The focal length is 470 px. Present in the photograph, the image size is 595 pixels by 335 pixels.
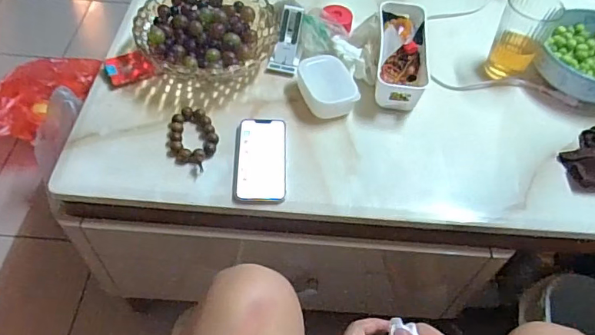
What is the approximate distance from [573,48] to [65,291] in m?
1.108

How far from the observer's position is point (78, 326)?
3.194 feet

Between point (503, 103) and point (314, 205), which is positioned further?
point (503, 103)

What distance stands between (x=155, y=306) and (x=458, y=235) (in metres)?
0.631

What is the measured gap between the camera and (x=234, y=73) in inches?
28.24

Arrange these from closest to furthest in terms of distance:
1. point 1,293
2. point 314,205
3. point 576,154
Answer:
point 314,205, point 576,154, point 1,293

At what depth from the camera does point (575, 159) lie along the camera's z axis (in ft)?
2.338

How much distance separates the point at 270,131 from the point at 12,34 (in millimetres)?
1356

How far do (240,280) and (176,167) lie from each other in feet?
0.772

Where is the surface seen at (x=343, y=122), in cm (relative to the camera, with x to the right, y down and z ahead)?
(7.2, -7.1, 74.7)

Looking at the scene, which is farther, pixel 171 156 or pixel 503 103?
pixel 503 103

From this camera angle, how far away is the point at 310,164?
689 millimetres

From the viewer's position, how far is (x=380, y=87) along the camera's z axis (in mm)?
748

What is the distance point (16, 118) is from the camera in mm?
1109

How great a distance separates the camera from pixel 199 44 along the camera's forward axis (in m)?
0.789

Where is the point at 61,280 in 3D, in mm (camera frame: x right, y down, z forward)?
(-512, 245, 1024)

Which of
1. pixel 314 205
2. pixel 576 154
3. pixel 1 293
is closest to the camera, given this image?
pixel 314 205

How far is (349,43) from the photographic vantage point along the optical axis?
2.663 ft

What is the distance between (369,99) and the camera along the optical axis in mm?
774

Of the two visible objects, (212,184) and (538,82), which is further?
(538,82)

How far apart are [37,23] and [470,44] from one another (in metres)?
1.538

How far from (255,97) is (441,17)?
421mm

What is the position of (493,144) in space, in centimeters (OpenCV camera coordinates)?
(30.4, -3.5, 73.0)
